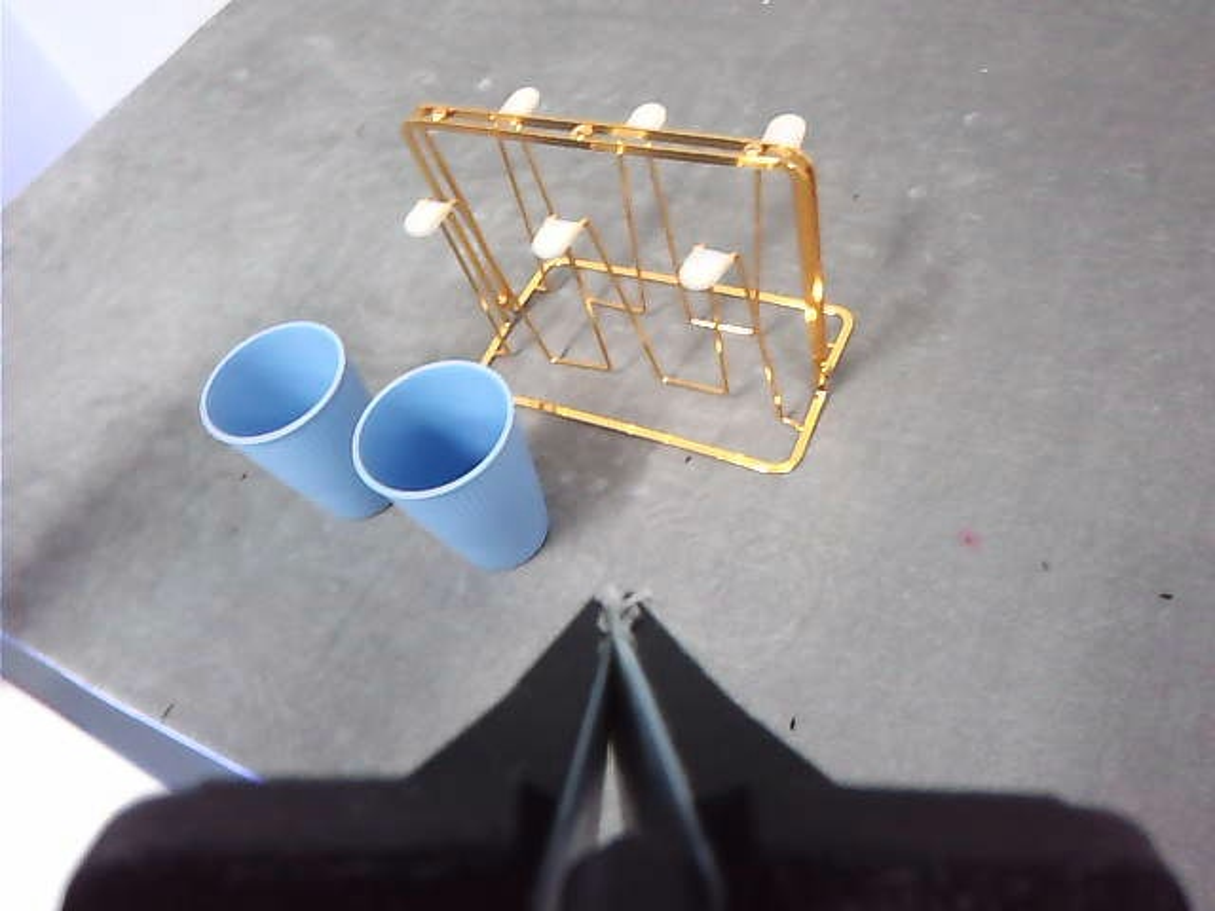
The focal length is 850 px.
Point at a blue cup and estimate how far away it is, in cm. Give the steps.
Location: (441, 445)
Endpoints: (383, 391), (548, 518)
Span in the image = sqrt((548 - 383)**2 + (518 - 391)**2) = 208 px
True span ~ 11.4 cm
Depth = focal length * true span / span in the image = 850 * 11.4 / 208 = 46.6 cm
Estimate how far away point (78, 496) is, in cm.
58.9
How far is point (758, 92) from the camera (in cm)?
67.6
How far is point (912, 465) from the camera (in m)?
0.469
